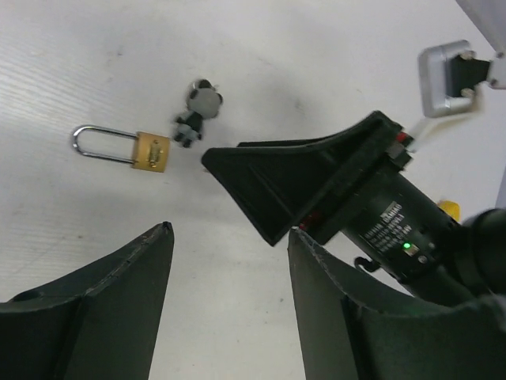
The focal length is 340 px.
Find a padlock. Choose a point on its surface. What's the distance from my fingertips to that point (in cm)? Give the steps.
Where the fingertips would meet: pixel (229, 233), depth ≈ 14.9 cm
Padlock: pixel (148, 158), depth ≈ 27.8 cm
Ahead = object depth − fingertip depth = 27.8 − 14.9 = 12.9 cm
Right of the fingertips ≈ -7.0 cm
Down from the fingertips ≈ -4.6 cm
Total distance = √(ahead² + right² + down²) = √(12.9² + (-7.0)² + (-4.6)²) = 15.4 cm
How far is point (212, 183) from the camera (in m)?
0.328
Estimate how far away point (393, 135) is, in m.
0.186
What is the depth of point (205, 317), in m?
0.350
